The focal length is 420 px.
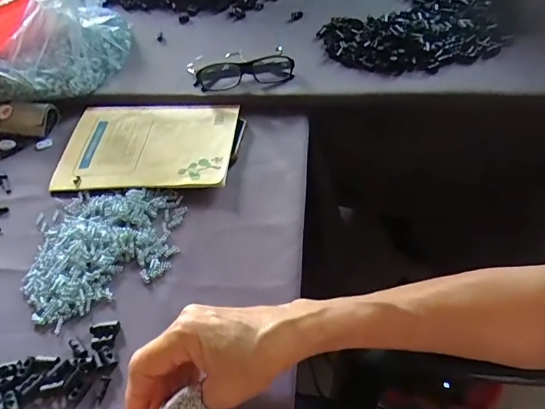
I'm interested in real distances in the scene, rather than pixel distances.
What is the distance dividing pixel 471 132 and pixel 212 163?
0.355 m

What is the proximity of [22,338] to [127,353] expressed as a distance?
0.101 m

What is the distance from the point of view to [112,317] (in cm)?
37.4

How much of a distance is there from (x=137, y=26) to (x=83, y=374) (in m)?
0.589

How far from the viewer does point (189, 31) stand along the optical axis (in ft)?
2.282

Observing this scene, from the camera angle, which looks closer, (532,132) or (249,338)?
(249,338)

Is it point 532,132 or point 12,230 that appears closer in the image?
point 12,230

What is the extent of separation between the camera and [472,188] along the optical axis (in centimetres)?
66.5

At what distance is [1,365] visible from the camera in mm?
350

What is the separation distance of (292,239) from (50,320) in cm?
23.2

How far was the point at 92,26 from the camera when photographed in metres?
0.604

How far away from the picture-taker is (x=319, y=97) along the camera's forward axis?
53.6 centimetres

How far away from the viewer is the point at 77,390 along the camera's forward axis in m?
0.330

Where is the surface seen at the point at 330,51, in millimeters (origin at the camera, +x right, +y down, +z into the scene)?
(84, -222, 613)

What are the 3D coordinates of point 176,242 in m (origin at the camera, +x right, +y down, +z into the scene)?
(-0.098, 0.039, 0.426)

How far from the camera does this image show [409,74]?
562mm

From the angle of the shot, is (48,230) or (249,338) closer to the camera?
(249,338)

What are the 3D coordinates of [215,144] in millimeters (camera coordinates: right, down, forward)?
(-68, -72, 498)

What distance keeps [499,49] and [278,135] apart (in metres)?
0.333

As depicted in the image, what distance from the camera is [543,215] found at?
66.9 cm

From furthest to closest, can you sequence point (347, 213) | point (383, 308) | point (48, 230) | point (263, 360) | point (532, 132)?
point (347, 213), point (532, 132), point (48, 230), point (383, 308), point (263, 360)

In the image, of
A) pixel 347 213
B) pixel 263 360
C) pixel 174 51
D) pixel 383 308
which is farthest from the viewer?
pixel 347 213

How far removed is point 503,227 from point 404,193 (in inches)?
6.99
